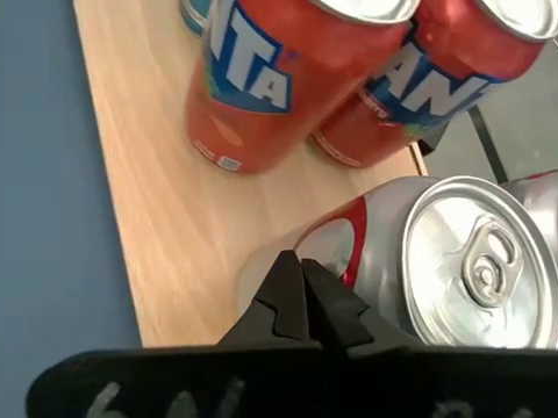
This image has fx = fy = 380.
How far does pixel column 399, row 109 lie from the point of view of this shot?
17.3 cm

40 cm — is pixel column 84, row 215 closer than that to the camera? Reply YES or NO.
YES

Can you tell if pixel column 16, row 351 is more than 40 cm away from the camera? Reply YES or NO.
NO

Which has more distance from the camera: pixel column 135, row 217 or pixel column 519, row 318?
pixel column 135, row 217

What is the direct line distance between pixel column 519, row 318 and pixel column 491, row 121?
182.3 cm

Depth to pixel column 498, row 149, please.
161.7 cm

Measure the straight-line distance from pixel column 498, row 149 to pixel column 399, row 109.
170.2 cm

